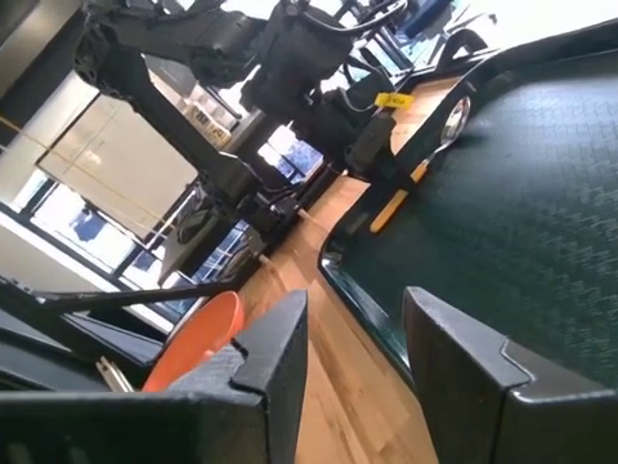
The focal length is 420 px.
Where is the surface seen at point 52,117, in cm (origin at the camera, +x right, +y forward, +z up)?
(-191.2, 313.3, 84.8)

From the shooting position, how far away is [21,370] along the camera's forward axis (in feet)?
6.273

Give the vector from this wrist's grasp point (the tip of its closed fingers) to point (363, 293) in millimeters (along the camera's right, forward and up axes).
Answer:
(43, 322, -45)

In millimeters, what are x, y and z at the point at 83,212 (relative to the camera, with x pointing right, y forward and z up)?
(-1792, 3342, 158)

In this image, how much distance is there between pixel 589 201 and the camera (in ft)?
0.931

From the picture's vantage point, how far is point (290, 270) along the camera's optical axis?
2.085 feet

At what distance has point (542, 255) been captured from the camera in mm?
285

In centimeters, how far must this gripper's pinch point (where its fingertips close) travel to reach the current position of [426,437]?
20.3

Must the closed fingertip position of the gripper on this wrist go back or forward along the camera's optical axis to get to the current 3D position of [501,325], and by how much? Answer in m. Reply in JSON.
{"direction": "forward", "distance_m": 0.166}

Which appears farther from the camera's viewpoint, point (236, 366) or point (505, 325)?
point (505, 325)

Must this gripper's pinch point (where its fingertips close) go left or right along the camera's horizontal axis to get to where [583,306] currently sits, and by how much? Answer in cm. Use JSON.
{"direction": "right", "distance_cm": 14.8}

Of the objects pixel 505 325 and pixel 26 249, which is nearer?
pixel 505 325

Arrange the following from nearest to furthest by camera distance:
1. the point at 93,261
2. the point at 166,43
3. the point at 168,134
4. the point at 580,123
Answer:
the point at 580,123
the point at 166,43
the point at 168,134
the point at 93,261

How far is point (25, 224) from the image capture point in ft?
10.708

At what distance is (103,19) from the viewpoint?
49.7cm

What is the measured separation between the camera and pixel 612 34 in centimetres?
36.3

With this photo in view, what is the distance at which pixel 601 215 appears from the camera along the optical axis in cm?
27.0

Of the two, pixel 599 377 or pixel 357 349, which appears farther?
pixel 357 349

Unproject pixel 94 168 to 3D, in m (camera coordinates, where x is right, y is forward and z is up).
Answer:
(-1.649, 3.240, 0.491)

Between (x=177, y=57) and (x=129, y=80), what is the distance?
16.8 cm

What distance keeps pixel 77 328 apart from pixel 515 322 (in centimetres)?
70.2

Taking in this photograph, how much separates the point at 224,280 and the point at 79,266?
3.071m

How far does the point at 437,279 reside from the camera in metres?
0.356

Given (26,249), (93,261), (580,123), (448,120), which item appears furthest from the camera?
(93,261)

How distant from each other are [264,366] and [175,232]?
4.580ft

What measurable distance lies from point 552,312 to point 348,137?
26.7cm

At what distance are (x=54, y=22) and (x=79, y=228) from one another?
1514mm
